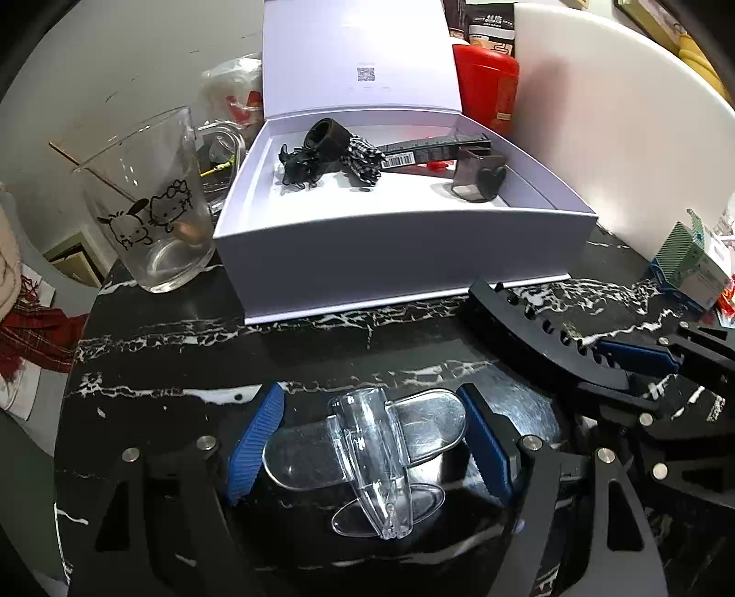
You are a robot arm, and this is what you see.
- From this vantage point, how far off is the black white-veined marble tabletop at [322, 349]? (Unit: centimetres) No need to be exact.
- 14 cm
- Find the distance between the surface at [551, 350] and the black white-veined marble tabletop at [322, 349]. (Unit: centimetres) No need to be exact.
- 12 cm
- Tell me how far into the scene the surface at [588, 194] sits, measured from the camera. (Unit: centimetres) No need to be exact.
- 23 cm
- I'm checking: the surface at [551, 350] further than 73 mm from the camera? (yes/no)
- yes
